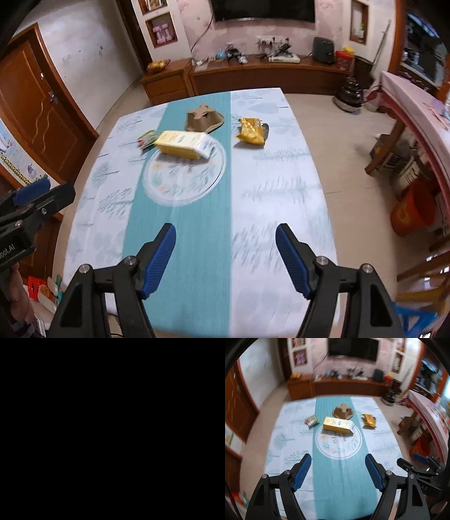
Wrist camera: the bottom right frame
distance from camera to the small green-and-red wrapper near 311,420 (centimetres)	41.9
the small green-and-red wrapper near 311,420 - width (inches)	2.4
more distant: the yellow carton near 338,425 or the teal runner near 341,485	yellow carton
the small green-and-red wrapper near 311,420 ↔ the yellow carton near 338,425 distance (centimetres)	14.0
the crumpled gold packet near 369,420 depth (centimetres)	41.9
